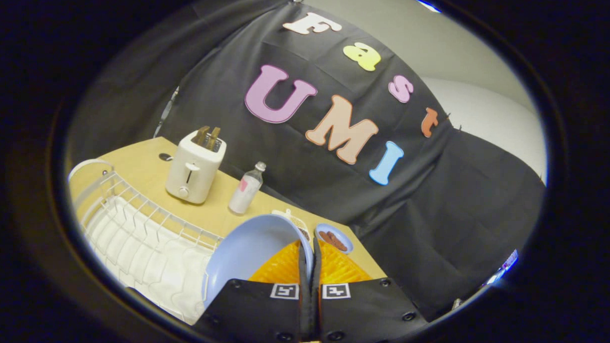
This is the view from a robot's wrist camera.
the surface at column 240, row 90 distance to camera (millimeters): 636
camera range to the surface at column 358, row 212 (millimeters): 921
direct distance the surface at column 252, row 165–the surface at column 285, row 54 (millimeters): 680
